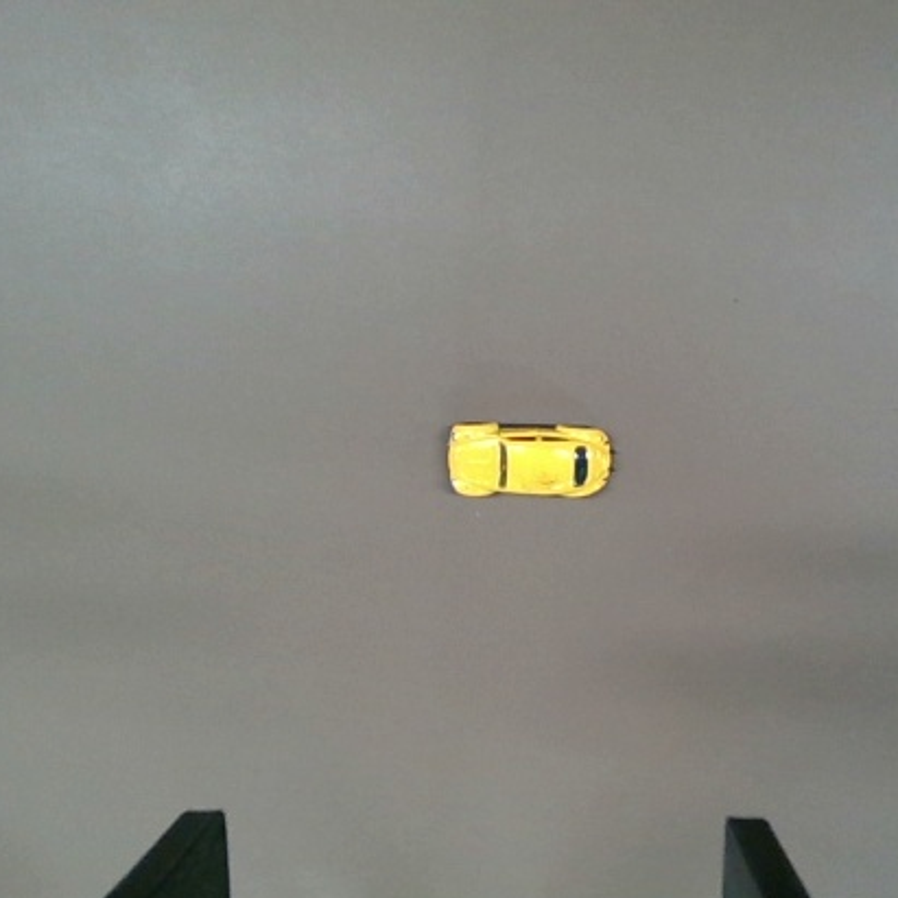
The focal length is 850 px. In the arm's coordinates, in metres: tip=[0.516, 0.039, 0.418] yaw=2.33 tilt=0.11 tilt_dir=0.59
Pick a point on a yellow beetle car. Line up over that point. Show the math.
Yellow beetle car: pixel (516, 457)
Where the gripper would land: (527, 484)
Gap right in the picture ≈ -0.007 m
Gap up in the picture ≈ 0.018 m
Picture right, in the arm's axes = (cos(yaw), sin(yaw)) = (cos(2.33), sin(2.33)) = (-0.688, 0.725)
Picture up, in the arm's axes = (-sin(yaw), cos(yaw)) = (-0.725, -0.688)
Move = gap right * picture right + gap up * picture up = -0.007 * (-0.688, 0.725) + 0.018 * (-0.725, -0.688) = (-0.008, -0.017) m
Goal = tip + move = (0.516, 0.039) + (-0.008, -0.017) = (0.508, 0.022) m
Distance to move = sqrt((-0.008)^2 + (-0.017)^2) = 0.019 m
Lined up already (within 0.02 m)? 0.019 < 0.02, so yes
